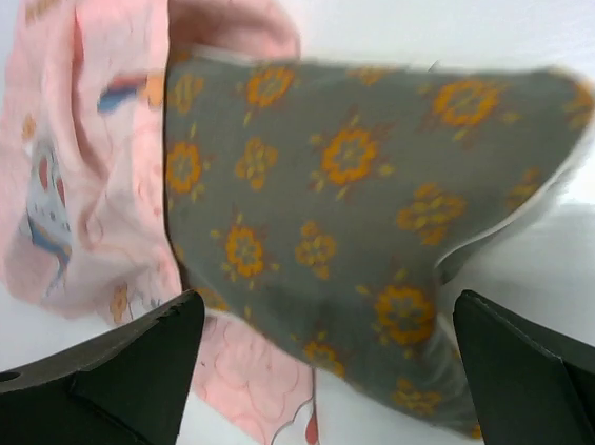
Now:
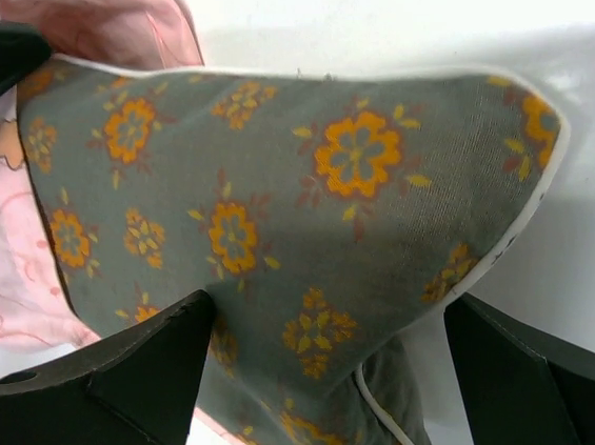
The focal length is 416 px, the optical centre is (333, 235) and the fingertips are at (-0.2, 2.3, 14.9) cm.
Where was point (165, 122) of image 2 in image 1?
[304, 80]
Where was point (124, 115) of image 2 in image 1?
[266, 75]
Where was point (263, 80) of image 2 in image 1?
[385, 63]
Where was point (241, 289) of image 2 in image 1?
[341, 196]
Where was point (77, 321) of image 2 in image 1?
[165, 245]
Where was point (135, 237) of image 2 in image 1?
[247, 162]
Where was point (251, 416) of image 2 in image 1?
[326, 322]
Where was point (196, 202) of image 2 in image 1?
[320, 130]
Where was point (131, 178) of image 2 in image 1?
[262, 116]
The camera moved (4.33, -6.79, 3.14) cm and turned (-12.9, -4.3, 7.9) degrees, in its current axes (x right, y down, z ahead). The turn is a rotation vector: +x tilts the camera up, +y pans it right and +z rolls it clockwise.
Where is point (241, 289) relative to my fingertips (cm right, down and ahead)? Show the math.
In image 1: (341, 196)
Lens distortion: small
With the camera's turn undone = (341, 196) rotated by (12.9, 4.3, -7.9) degrees = (361, 95)
Parallax in y = 95 - 289 = -194 px
Pixels from centre = 95 - 235 = -140 px
Depth = (focal length * move down - pixels from centre * move ahead) / parallax = (416 * (-6.79) - (-140) * 3.14) / (-194) = (-2824.64 - (-439.6)) / (-194) = -2385.04 / (-194) = 12.3 cm
Right of the camera = (x - centre x) * depth / focal length = (241 - 333) * 12.3 / 416 = -2.7 cm
Down from the camera = (y - centre y) * depth / focal length = (289 - 235) * 12.3 / 416 = 1.6 cm
Offset = (right, down, depth) - fingertips = (-2.7, 1.6, 12.3) - (-0.2, 2.3, 14.9) = (-2.5, -0.7, -2.6) cm
Between the fingers? no
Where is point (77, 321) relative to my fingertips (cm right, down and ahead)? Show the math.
In image 1: (165, 245)
Lens distortion: small
With the camera's turn undone = (165, 245) rotated by (12.9, 4.3, -7.9) degrees = (195, 172)
Parallax in y = 172 - 321 = -149 px
Pixels from centre = 172 - 235 = -63 px
Depth = (focal length * move down - pixels from centre * move ahead) / parallax = (416 * (-6.79) - (-63) * 3.14) / (-149) = (-2824.64 - (-197.82)) / (-149) = -2626.82 / (-149) = 17.6 cm
Right of the camera: about -11.0 cm
Down from the camera: about 3.7 cm
Offset = (right, down, depth) - fingertips = (-11.0, 3.7, 17.6) - (-0.2, 2.3, 14.9) = (-10.8, 1.4, 2.7) cm
Between the fingers? no
